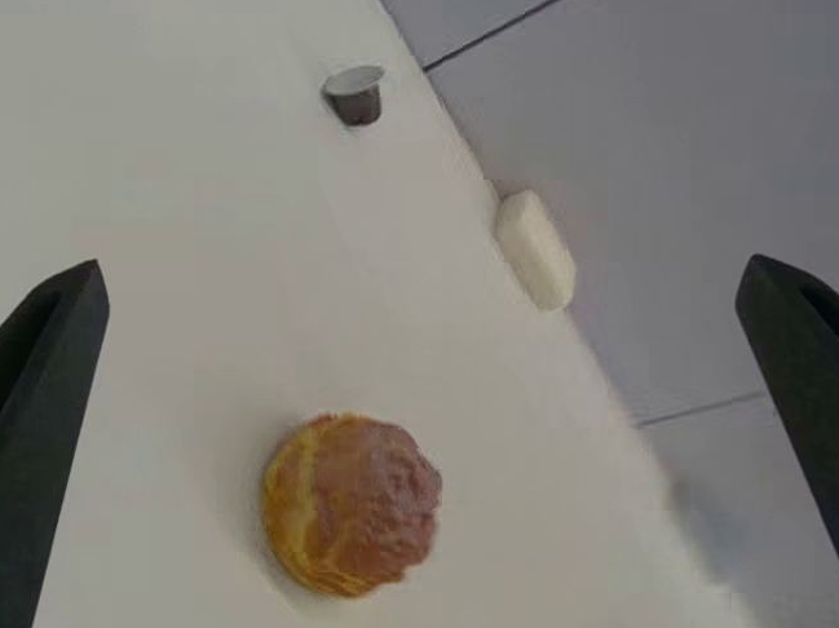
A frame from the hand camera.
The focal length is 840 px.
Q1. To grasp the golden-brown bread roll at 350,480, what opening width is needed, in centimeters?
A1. 6.9 cm

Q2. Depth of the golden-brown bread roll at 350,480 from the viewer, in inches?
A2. 12.8 in

